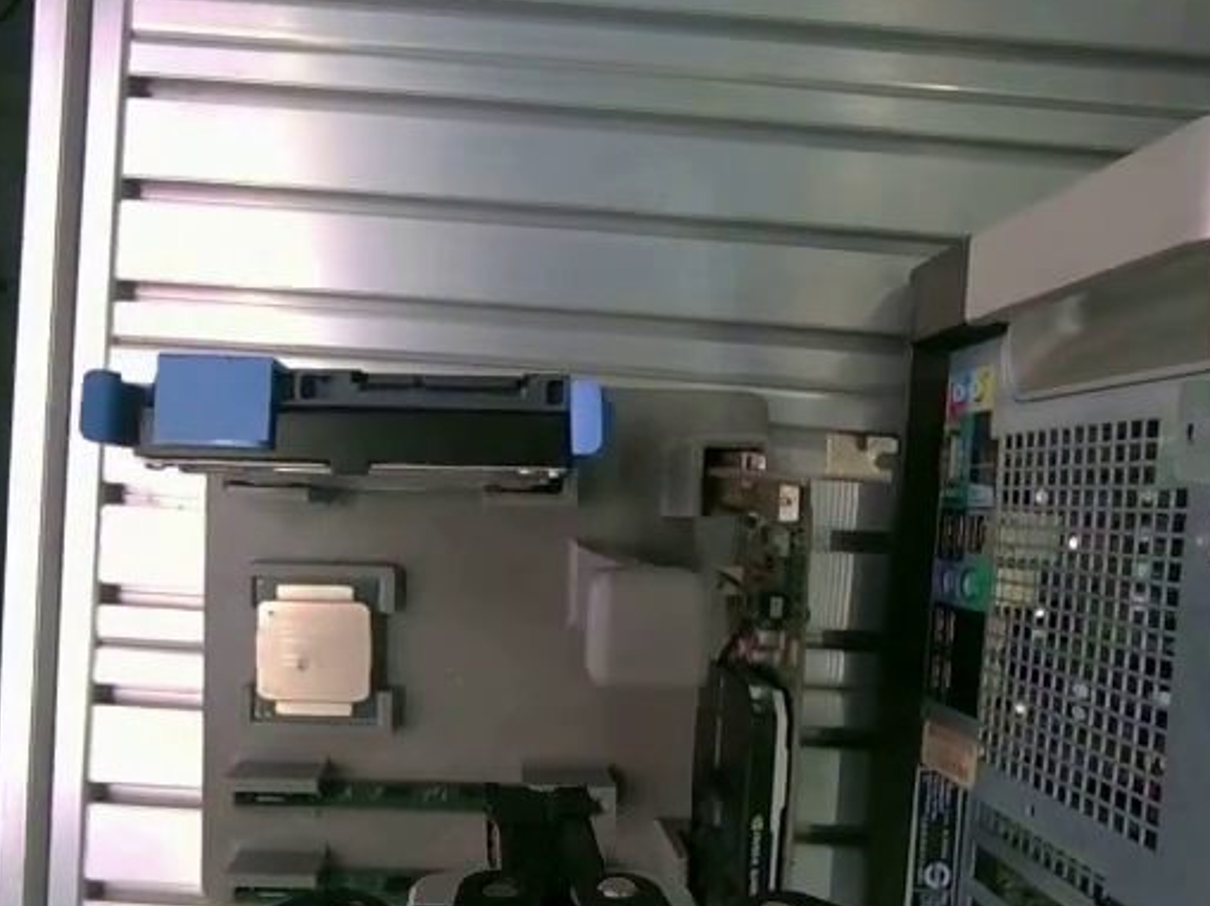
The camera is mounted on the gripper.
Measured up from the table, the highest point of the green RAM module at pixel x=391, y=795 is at 3 centimetres.
